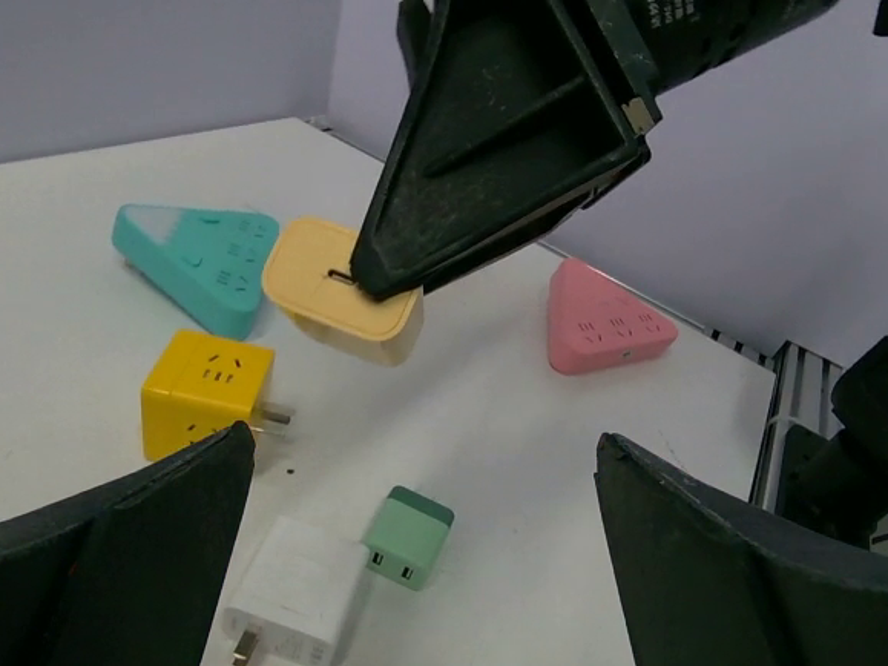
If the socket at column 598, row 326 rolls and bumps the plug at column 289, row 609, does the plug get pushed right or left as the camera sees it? Left
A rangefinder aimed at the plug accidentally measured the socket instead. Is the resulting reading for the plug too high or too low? Too high
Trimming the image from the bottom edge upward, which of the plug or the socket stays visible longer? The socket
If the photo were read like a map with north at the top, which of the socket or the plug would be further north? The socket
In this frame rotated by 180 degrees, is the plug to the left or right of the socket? Right
